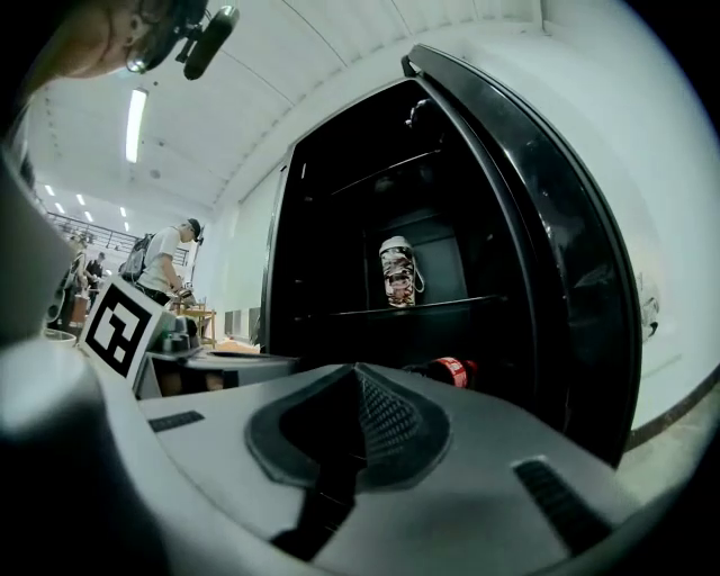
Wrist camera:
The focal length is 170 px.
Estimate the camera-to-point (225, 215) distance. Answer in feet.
about 7.8 ft

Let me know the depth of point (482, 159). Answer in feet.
about 0.4 ft

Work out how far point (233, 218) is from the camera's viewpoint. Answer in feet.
about 7.9 ft

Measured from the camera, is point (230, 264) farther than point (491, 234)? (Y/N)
Y

